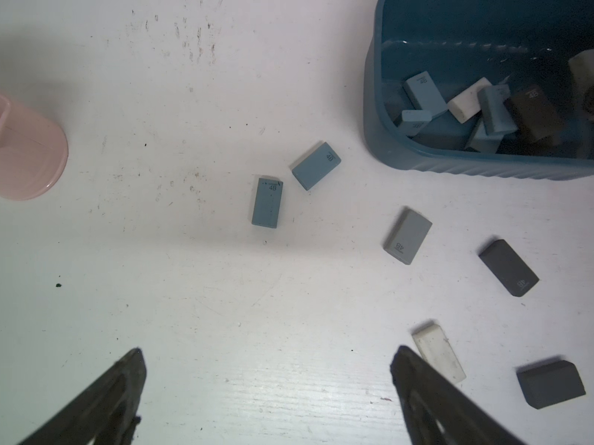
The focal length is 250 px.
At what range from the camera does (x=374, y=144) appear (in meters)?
0.241

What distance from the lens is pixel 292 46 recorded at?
0.915 feet

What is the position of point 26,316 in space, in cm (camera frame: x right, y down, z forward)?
(-26.5, 8.6, 21.7)

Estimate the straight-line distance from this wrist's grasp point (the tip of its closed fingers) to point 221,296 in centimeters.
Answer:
15.5

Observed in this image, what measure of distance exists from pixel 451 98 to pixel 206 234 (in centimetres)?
28.7

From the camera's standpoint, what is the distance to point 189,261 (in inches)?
9.35

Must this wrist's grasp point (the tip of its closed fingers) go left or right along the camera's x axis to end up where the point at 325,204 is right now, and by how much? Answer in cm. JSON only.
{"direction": "right", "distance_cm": 3.8}

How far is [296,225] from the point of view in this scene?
25.1cm

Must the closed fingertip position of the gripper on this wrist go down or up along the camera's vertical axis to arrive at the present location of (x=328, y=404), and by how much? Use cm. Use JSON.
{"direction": "down", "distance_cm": 10.4}

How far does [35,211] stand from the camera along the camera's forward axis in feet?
0.757

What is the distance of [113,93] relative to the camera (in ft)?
0.838

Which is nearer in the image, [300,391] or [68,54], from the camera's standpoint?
[300,391]

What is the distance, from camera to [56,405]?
0.210 metres

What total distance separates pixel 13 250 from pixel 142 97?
199 millimetres

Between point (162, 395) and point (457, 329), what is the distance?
0.278 metres

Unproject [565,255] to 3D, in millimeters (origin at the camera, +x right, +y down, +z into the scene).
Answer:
(252, 29, 267)

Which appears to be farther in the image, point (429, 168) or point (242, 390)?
point (429, 168)

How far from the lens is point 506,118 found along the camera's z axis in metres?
0.258

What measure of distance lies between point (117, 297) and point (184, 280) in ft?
0.222

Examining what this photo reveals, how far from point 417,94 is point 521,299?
0.209 m

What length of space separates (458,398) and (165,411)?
247 mm

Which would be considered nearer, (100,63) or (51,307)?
(51,307)

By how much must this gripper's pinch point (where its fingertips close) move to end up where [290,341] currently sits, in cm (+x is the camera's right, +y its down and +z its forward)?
(0.3, 5.5, 14.0)

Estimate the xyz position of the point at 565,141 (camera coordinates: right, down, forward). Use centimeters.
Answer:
(26.7, -7.7, 28.1)

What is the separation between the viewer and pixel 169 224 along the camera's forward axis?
9.48 inches
